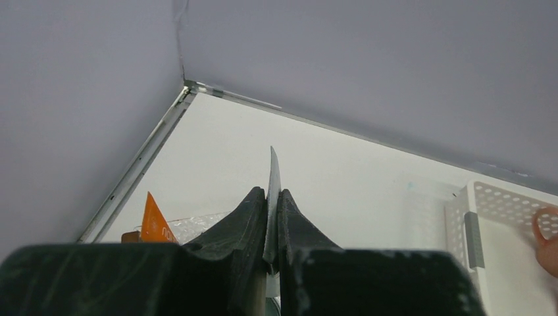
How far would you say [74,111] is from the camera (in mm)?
347

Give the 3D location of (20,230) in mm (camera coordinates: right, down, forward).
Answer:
(-301, 79, 324)

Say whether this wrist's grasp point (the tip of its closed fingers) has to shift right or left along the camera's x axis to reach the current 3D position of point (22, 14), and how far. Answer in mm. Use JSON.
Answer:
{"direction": "left", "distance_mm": 233}

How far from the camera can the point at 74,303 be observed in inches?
1.20

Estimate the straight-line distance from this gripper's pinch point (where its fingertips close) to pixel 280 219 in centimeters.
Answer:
4.8

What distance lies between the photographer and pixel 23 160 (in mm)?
302

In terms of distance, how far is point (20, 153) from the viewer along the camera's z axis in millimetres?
296

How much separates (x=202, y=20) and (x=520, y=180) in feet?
2.229

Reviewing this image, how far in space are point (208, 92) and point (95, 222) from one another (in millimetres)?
315

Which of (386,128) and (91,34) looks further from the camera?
(386,128)

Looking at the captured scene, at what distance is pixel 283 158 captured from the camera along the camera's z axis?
0.513 meters

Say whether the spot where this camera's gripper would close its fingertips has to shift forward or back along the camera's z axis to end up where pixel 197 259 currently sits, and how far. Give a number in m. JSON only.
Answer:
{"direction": "back", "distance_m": 0.109}

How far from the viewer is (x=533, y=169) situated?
0.543 meters

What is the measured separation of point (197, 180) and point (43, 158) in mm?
199

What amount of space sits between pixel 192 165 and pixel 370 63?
0.341m

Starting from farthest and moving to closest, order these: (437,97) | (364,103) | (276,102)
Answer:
1. (276,102)
2. (364,103)
3. (437,97)

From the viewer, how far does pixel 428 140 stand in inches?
22.03

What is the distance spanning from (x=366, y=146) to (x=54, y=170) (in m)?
0.493

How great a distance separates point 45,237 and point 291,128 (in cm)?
41.1

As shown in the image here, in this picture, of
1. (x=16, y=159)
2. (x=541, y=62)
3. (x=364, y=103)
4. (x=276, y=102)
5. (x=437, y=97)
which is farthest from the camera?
(x=276, y=102)

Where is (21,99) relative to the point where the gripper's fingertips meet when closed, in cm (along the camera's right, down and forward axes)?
(-25.4, -7.8, 13.0)

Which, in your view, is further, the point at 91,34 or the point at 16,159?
the point at 91,34

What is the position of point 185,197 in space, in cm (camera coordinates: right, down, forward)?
(-15.3, 5.6, 44.6)

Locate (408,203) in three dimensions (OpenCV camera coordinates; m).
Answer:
(0.218, 0.073, 0.495)

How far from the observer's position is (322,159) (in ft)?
1.717

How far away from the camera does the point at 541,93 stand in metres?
0.428
